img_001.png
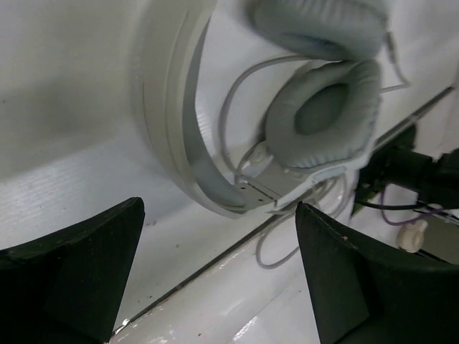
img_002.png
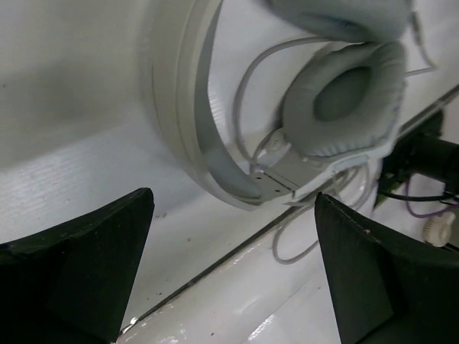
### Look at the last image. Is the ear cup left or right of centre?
Right.

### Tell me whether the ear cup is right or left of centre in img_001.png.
Right.

